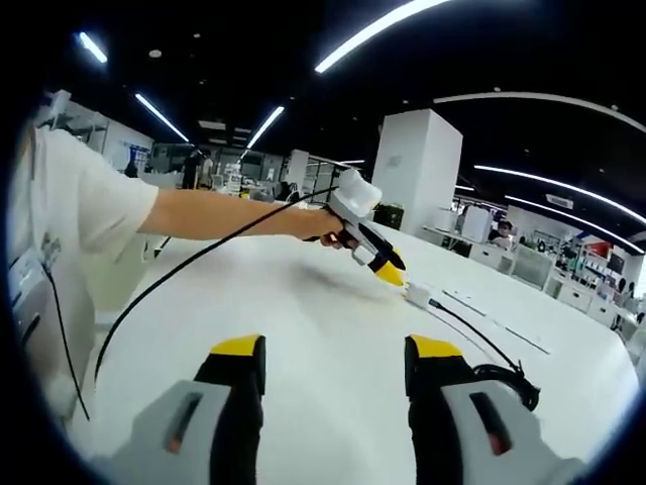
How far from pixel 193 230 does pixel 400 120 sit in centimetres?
365.3

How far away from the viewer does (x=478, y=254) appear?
1927 mm

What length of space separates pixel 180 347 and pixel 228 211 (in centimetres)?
22.6

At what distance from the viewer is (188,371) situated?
4.99 inches

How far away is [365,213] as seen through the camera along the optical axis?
1.099ft

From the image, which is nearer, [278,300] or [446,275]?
[278,300]

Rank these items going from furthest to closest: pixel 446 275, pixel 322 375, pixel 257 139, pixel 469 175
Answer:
pixel 257 139 → pixel 469 175 → pixel 446 275 → pixel 322 375

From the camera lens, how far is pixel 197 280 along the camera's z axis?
27.6 cm

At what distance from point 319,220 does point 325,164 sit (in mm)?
6027

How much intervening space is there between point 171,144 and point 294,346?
22.943ft

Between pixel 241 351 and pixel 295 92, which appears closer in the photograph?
pixel 241 351

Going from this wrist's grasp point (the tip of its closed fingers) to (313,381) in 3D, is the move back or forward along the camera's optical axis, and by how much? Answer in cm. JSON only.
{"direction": "forward", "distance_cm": 3.4}

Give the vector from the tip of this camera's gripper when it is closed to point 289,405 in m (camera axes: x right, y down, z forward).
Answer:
(-0.047, 0.069, 0.002)

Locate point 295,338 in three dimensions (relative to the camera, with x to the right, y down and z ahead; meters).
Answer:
(-0.043, 0.102, 0.216)

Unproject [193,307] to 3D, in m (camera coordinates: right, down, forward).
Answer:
(-0.174, 0.076, 0.213)

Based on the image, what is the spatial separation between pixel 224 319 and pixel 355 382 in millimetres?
159

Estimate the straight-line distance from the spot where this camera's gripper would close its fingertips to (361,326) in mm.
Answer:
147

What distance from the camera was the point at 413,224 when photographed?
2.893 meters

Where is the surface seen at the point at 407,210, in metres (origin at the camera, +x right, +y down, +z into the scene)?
(1.046, -0.510, 2.908)

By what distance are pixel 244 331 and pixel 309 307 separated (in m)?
0.104

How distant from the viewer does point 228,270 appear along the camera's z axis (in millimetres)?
337

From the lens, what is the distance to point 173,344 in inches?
5.80

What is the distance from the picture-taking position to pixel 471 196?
16.466ft

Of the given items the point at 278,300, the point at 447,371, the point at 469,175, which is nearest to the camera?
the point at 447,371

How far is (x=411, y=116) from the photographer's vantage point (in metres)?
2.801

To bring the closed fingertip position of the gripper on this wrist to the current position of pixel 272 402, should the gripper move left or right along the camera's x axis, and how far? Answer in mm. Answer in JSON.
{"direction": "left", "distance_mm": 60}

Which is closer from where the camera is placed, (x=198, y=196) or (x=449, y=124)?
(x=198, y=196)
